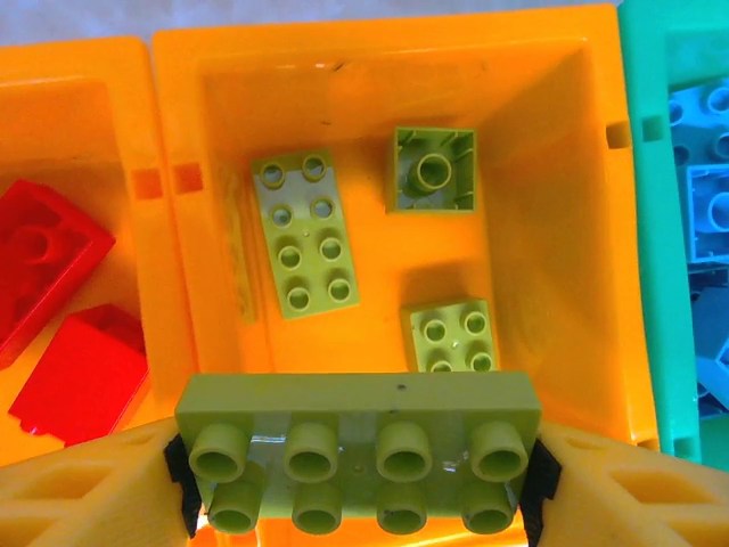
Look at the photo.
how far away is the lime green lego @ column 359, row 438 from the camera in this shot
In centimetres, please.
Around 7.8 cm.
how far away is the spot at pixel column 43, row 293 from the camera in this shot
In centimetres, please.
Around 15.2 cm.
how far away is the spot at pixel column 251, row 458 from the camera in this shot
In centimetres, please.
Around 8.1 cm.
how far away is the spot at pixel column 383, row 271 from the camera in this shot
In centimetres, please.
Around 19.0 cm.
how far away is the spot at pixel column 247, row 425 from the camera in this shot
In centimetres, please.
Around 7.8 cm.
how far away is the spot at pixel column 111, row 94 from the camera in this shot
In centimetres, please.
Around 10.3 cm.
